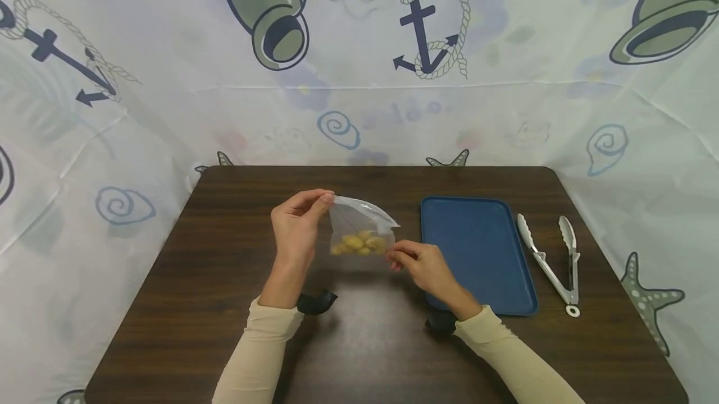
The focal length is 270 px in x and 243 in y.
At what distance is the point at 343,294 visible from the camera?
0.554 metres

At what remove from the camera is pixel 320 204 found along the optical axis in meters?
0.392

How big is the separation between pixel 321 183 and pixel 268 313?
52.6cm

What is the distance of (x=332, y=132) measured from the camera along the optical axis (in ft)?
2.230

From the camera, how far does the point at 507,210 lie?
0.676 m

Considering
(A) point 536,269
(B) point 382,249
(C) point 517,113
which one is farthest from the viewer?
(C) point 517,113

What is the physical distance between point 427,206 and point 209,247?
0.520 meters

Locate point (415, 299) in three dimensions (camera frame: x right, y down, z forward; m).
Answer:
(0.097, 0.218, 0.549)

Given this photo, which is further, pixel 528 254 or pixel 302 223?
pixel 528 254

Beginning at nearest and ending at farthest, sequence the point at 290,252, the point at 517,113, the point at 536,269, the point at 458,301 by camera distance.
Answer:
1. the point at 290,252
2. the point at 458,301
3. the point at 536,269
4. the point at 517,113

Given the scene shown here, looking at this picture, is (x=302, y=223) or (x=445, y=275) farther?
(x=445, y=275)

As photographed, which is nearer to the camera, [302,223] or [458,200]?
[302,223]

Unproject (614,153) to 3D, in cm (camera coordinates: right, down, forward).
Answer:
(53.9, -11.9, 58.9)

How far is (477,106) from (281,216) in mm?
521

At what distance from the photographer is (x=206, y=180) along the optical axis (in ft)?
2.532

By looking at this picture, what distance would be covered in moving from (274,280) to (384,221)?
181 mm

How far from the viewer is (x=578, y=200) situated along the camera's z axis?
687 millimetres

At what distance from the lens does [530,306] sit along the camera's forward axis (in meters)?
0.534

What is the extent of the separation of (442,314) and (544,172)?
559 mm

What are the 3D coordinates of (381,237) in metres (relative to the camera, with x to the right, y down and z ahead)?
(0.022, 0.065, 0.461)

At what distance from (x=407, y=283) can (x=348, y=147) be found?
1.358 feet

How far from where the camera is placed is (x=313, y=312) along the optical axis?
405mm

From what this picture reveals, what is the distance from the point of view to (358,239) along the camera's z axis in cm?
46.3
